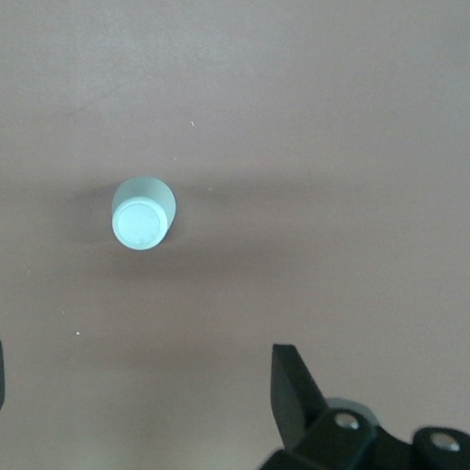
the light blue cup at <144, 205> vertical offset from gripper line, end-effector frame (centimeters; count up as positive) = 0.9
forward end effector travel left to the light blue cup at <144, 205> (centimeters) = 29.6
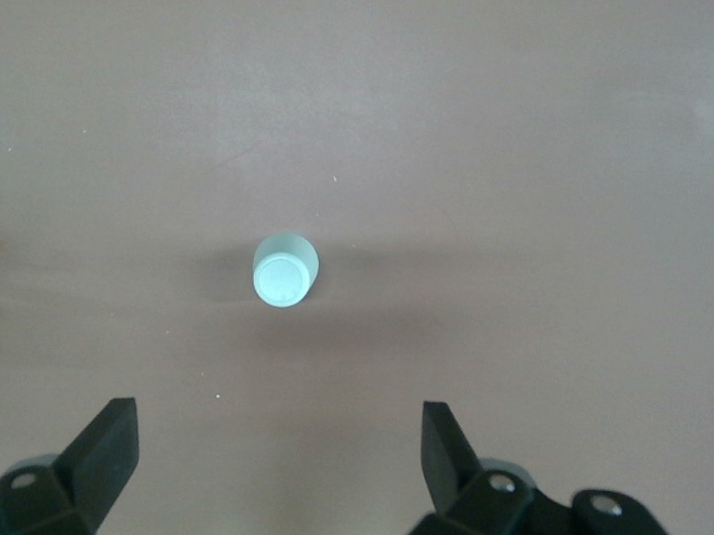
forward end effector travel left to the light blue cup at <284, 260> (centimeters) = 31.6
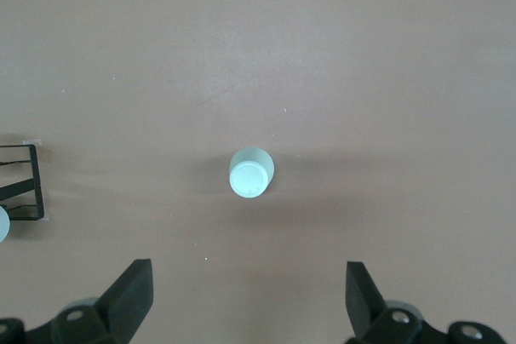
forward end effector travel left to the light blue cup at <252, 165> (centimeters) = 31.4
